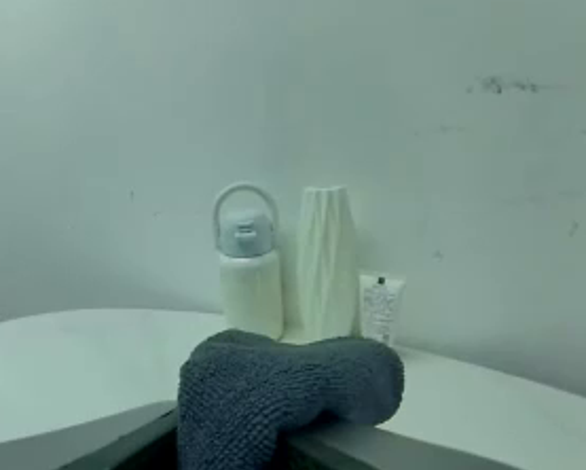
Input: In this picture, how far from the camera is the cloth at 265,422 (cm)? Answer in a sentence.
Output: The cloth at 265,422 has a depth from the camera of 7.1 cm.
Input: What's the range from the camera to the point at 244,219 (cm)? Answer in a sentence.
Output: In this image, the depth of the point at 244,219 is roughly 39.2 cm.
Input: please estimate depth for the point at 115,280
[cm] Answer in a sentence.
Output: The point at 115,280 is at a depth of 61.9 cm.
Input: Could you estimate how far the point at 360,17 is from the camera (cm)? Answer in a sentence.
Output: In camera coordinates, the point at 360,17 has a depth of 34.7 cm.
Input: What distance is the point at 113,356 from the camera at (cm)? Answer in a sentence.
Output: From the lens, the point at 113,356 is about 39.5 cm away.
